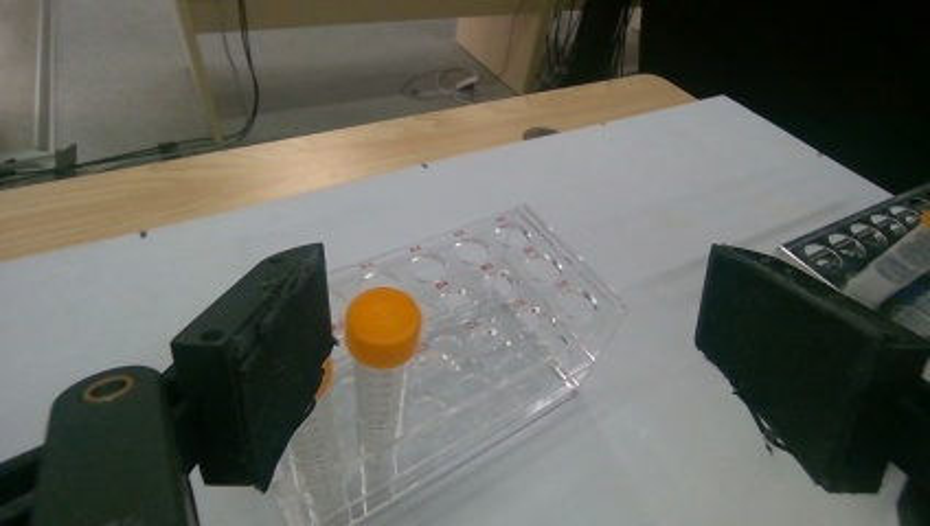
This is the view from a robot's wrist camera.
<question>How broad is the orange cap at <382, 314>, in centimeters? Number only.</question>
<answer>2.0</answer>
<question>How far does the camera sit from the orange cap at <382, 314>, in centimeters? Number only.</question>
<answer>13.0</answer>
